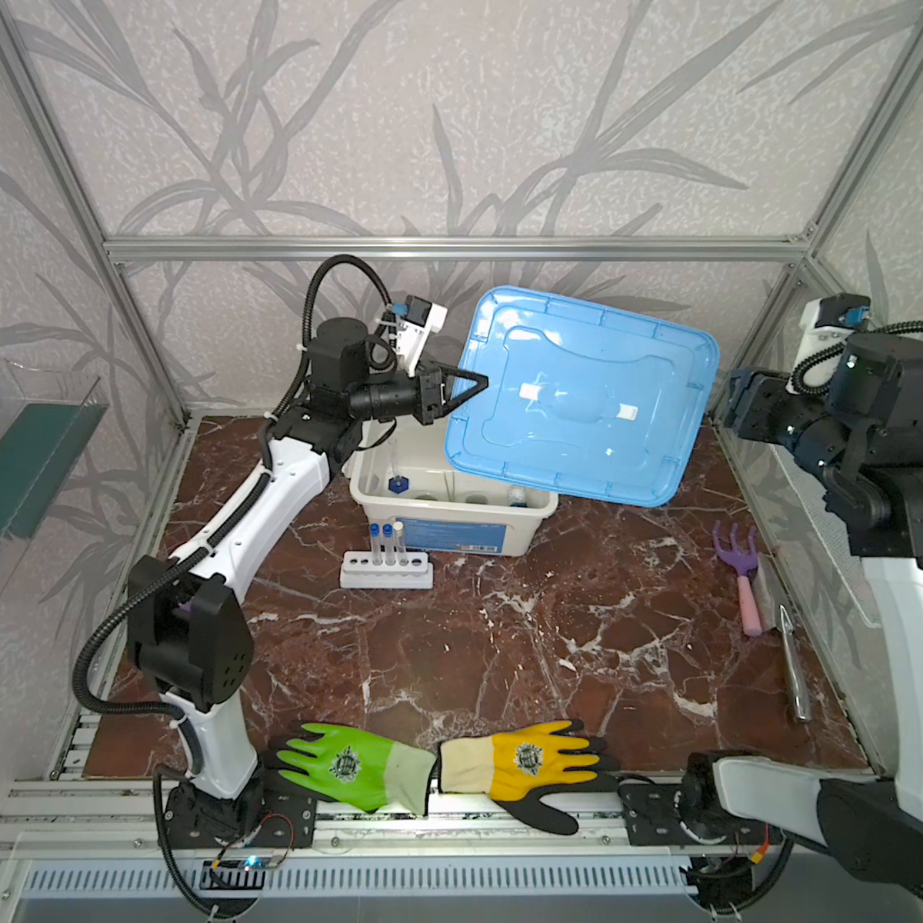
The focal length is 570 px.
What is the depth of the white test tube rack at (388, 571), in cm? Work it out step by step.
Opposite edges: (340, 571), (435, 571)
Physical size ≈ 16.3 cm
Size in pixels = 435 − 340 = 95 px
Depth = focal length × physical size ÷ size in pixels = 570 × 16.3 ÷ 95 = 97.8 cm
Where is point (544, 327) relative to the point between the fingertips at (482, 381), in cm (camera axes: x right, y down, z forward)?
7.8, -6.6, -1.4
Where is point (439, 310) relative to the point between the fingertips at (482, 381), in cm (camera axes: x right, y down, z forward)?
-5.7, -7.6, -5.9
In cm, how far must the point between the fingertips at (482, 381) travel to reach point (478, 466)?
11.5
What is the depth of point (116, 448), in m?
1.059
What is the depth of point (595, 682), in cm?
87.8
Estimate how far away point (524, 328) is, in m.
0.719
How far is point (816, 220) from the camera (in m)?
0.941
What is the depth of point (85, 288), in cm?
95.9
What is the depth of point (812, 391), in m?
0.531
